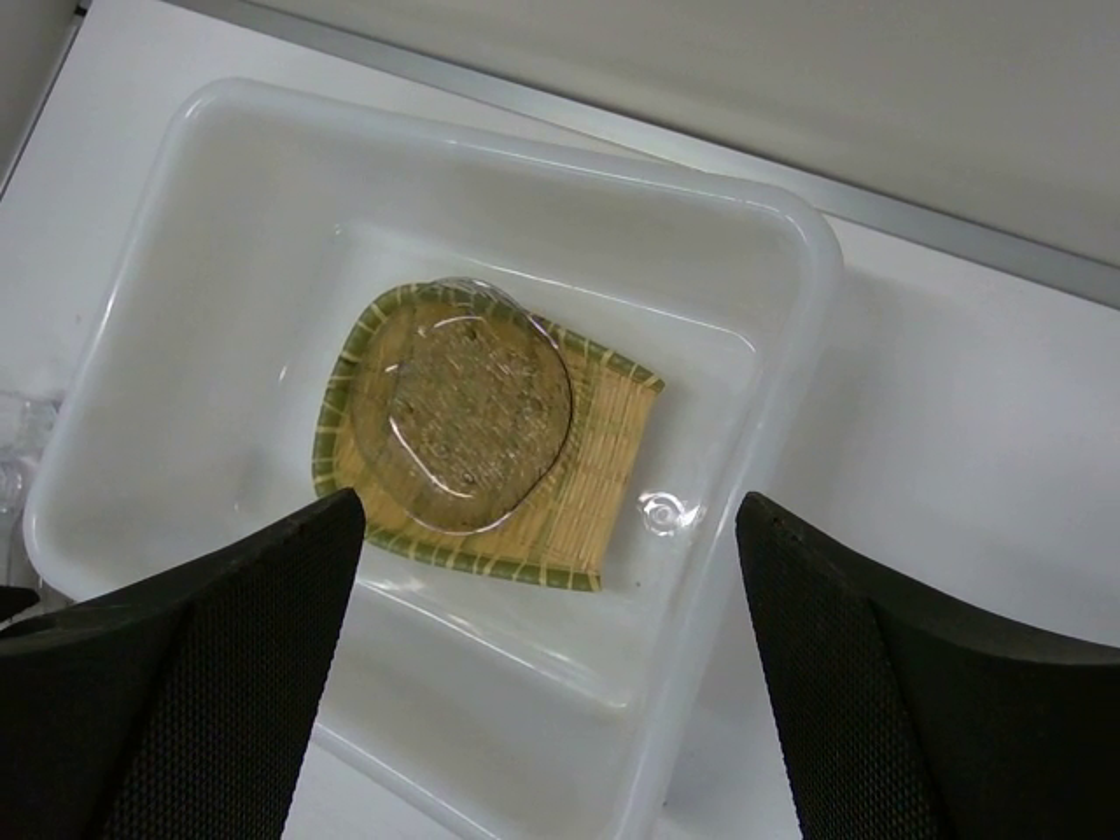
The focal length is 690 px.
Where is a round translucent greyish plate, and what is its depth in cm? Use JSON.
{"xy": [461, 398], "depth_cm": 42.3}
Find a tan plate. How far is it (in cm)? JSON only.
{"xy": [550, 543], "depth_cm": 40.2}
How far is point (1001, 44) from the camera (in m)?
0.265
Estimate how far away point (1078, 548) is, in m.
0.352
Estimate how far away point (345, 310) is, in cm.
49.8
